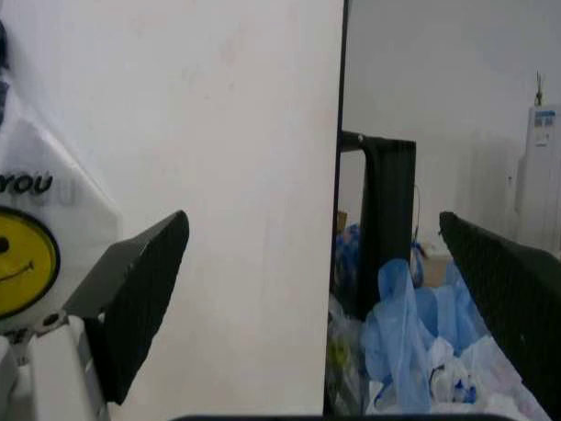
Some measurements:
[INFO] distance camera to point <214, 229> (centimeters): 48.6
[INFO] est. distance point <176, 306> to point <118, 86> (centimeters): 26.4
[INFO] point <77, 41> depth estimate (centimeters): 42.0
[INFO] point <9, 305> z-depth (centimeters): 40.2
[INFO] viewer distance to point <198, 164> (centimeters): 47.3
